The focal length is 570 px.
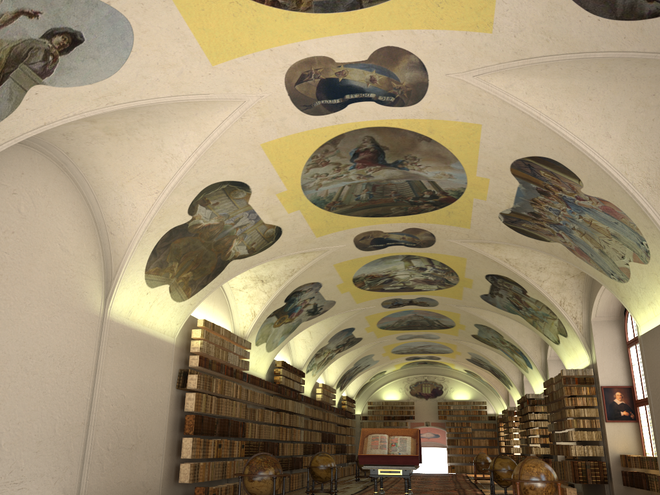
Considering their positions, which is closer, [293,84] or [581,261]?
[293,84]

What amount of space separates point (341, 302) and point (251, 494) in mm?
10861

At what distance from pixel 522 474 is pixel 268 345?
11.5m

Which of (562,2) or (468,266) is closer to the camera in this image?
(562,2)

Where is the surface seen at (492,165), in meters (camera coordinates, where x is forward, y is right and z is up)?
(11.74, 3.33, 1.92)

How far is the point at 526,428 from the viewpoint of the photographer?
2574 centimetres

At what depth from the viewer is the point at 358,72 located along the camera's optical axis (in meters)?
9.53

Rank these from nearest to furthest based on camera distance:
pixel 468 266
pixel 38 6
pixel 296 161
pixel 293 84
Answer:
pixel 38 6, pixel 293 84, pixel 296 161, pixel 468 266

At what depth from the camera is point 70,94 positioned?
8.24 m

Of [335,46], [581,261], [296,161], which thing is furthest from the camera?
[581,261]

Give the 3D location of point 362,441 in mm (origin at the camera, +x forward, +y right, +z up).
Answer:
(12192, 694, -3902)

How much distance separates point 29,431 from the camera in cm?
950

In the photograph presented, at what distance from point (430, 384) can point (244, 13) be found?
123 feet

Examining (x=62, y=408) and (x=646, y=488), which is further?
(x=646, y=488)

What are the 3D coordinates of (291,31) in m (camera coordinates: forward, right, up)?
(8.54, -0.57, 3.40)

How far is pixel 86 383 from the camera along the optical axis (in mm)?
11094

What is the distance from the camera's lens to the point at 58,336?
1034cm

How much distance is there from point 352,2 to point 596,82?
13.0ft

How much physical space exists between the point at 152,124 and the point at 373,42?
13.5 ft

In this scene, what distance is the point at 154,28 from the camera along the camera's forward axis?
7.93 m

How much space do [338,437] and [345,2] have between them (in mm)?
29120

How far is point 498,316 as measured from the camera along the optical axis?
23926 millimetres

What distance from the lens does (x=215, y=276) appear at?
15.0 meters
